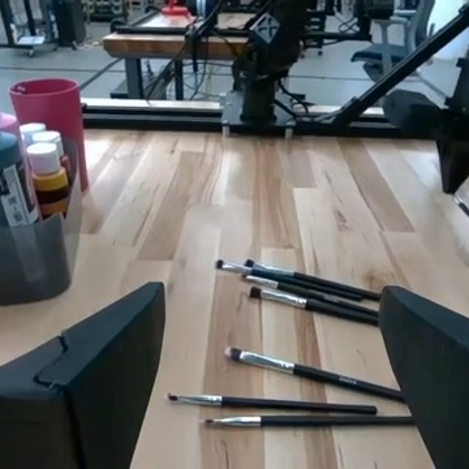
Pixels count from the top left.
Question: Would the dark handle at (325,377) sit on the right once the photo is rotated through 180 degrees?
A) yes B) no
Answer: B) no

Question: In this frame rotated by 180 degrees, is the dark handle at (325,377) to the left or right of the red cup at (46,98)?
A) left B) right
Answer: A) left

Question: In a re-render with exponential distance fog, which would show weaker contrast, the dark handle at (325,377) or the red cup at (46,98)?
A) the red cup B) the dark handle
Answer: A) the red cup

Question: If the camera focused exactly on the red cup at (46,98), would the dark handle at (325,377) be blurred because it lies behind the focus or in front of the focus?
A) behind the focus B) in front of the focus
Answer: B) in front of the focus

